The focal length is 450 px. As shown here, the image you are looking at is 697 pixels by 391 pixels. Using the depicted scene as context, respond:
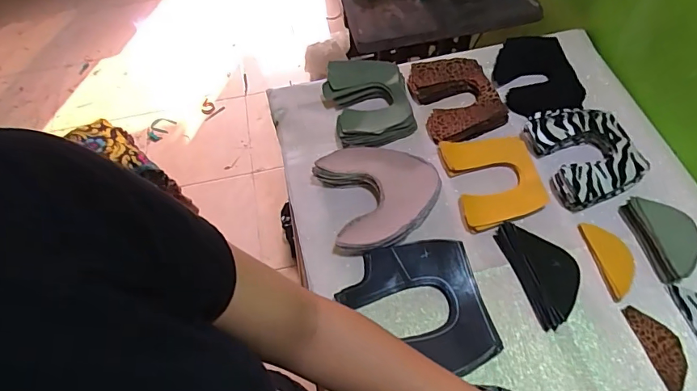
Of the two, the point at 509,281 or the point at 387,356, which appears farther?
the point at 509,281

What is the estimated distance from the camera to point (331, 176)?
2.284 ft

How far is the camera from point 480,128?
0.746 m

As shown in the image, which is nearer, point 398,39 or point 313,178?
point 313,178

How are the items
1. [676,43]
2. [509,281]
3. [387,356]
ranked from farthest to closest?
[676,43] → [509,281] → [387,356]

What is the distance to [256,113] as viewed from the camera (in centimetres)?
190.2

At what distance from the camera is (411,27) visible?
36.82 inches

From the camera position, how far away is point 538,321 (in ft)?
1.929

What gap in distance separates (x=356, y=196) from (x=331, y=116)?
0.568 feet

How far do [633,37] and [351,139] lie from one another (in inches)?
20.93

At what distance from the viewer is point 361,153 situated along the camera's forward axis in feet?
2.311

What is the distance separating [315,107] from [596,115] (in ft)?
1.517

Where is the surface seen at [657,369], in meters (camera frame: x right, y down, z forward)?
(0.372, 0.210, 0.542)

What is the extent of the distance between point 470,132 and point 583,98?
0.655 feet

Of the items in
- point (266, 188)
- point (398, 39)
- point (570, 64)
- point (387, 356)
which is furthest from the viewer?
point (266, 188)

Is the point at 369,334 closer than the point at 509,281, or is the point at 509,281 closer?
the point at 369,334

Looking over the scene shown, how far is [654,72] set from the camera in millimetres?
736

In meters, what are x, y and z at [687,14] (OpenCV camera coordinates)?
(0.501, -0.267, 0.665)

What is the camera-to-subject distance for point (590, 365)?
55.3 centimetres

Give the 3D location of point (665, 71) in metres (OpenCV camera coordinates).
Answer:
(0.502, -0.196, 0.712)

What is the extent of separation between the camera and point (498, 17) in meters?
0.959

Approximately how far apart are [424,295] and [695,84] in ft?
1.647

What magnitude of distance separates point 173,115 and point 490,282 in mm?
1771
